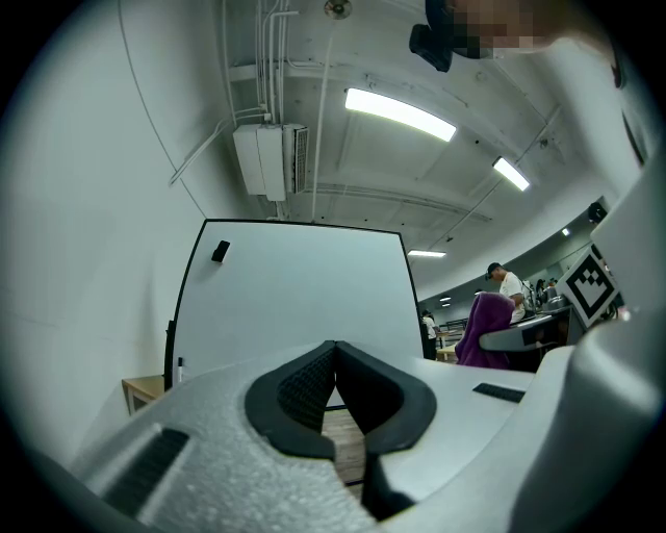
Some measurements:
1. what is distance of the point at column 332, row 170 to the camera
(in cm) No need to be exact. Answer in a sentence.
The point at column 332, row 170 is at a depth of 227 cm.
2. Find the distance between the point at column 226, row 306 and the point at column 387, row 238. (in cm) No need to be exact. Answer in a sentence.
distance from the point at column 226, row 306 to the point at column 387, row 238 is roughly 91 cm
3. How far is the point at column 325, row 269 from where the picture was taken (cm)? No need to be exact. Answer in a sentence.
From the viewpoint of this photo, the point at column 325, row 269 is 75 cm away.
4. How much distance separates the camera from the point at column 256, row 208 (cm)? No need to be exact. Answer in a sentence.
The point at column 256, row 208 is at a depth of 270 cm.
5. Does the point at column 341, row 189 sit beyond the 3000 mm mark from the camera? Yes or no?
No
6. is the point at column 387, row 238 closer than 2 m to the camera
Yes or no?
Yes
